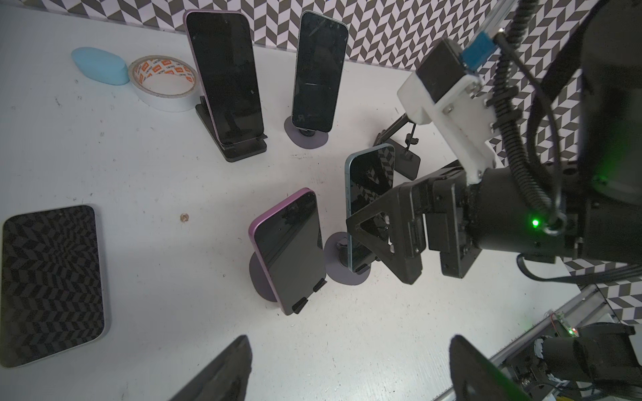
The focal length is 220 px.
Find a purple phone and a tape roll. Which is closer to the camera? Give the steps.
Purple phone: at (219, 36), depth: about 26.5 cm
Tape roll: at (163, 78), depth: about 38.4 cm
Depths: 26.5 < 38.4
Closer: purple phone
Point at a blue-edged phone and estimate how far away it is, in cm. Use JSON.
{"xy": [371, 163], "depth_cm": 24.5}
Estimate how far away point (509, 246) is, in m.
0.150
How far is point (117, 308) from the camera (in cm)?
24.7
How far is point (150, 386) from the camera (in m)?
0.231
